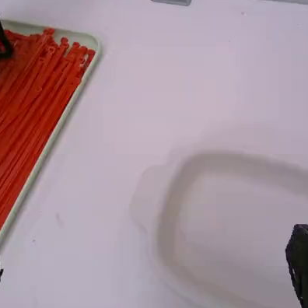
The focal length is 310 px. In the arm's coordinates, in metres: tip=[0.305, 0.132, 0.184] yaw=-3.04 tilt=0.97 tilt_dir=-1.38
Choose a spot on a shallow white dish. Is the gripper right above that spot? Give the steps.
Shallow white dish: pixel (266, 214)
Where the gripper would land: (176, 281)
Error right in the image ≈ 0.089 m
Error up in the image ≈ 0.059 m
Image right, in the arm's axes = (cos(yaw), sin(yaw)) = (cos(-3.04), sin(-3.04)) = (-0.995, -0.101)
Image up, in the arm's axes = (-sin(yaw), cos(yaw)) = (0.101, -0.995)
Move = error right × image right + error up × image up = 0.089 × (-0.995, -0.101) + 0.059 × (0.101, -0.995) = (-0.083, -0.068) m
New position = tip + move = (0.305, 0.132) + (-0.083, -0.068) = (0.222, 0.064) m
Length of the move = √((-0.083)² + (-0.068)²) = 0.107 m
Lined up (within 0.02 m)? 0.107 ≥ 0.02, so no
